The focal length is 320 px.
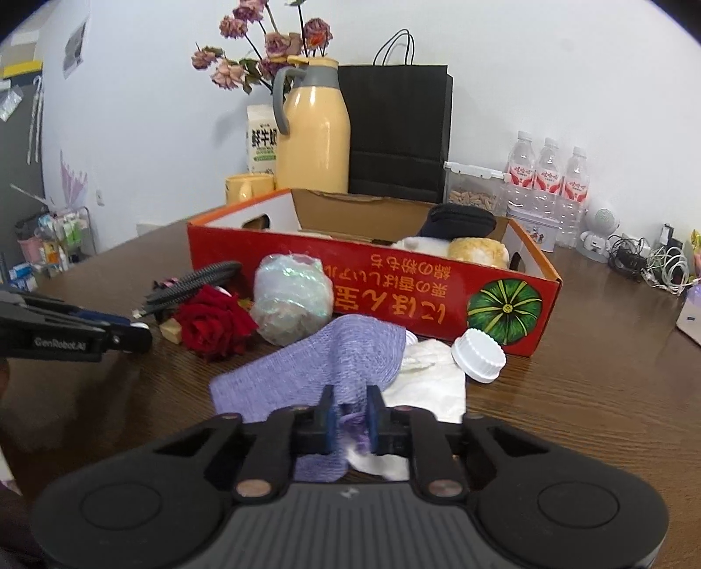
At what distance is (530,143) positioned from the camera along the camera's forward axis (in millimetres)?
532

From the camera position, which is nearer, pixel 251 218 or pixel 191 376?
pixel 191 376

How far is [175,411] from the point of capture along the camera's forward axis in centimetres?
17.4

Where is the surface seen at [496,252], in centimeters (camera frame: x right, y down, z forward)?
(12.6, -5.6, 25.9)

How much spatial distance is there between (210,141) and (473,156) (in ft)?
2.546

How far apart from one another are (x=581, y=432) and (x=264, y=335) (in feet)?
0.763

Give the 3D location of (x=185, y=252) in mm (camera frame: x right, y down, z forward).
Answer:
(-233, -91, 414)

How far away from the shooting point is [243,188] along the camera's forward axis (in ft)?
1.656

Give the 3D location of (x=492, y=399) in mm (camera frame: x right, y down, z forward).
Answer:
(95, 56, 200)

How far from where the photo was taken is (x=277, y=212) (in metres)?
0.423

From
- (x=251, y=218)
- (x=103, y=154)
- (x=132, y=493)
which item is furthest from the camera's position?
(x=103, y=154)

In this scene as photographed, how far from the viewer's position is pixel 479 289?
22.3 cm

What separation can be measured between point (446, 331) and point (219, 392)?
17.1 cm

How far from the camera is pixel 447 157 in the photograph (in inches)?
24.31

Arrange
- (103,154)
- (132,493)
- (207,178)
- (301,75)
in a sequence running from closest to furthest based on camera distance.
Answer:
(132,493) → (301,75) → (207,178) → (103,154)

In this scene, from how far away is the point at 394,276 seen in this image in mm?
238

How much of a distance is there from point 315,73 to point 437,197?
1.092 ft

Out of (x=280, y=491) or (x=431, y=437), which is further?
(x=431, y=437)

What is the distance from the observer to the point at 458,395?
184mm

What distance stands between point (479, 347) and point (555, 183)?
1.792ft

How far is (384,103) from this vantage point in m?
0.548

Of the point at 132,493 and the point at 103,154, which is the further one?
the point at 103,154

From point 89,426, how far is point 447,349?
0.250 meters
